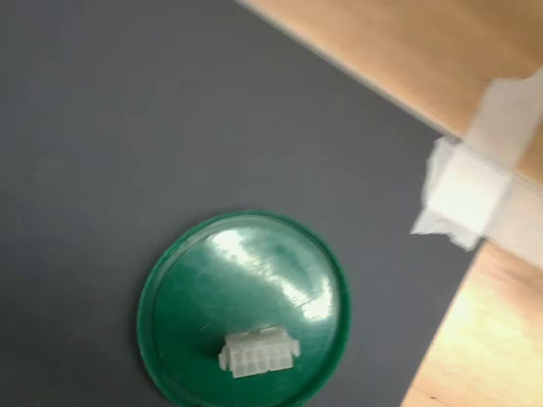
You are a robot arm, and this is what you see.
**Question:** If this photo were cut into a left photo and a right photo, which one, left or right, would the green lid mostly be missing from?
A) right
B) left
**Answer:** A

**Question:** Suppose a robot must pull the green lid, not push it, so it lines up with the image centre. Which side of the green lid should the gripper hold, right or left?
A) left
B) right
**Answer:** B

